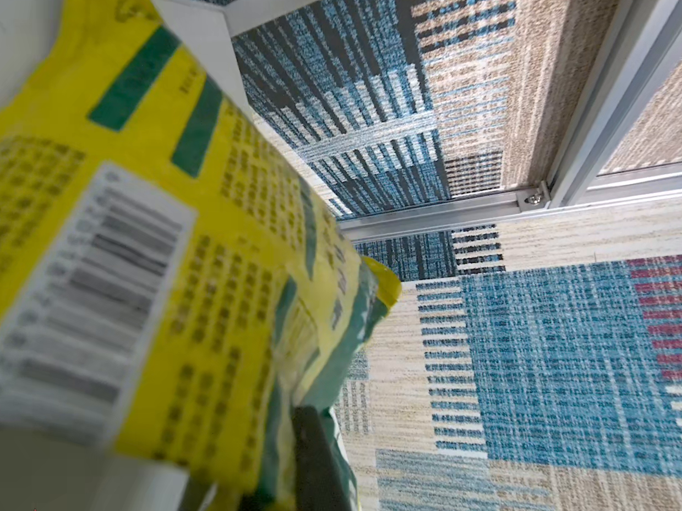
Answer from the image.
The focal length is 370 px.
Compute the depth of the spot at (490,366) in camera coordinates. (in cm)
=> 55.3 cm.
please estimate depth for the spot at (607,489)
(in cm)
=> 48.9 cm.
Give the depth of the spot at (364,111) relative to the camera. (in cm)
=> 32.7 cm.
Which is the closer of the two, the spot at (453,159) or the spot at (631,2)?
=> The spot at (631,2).
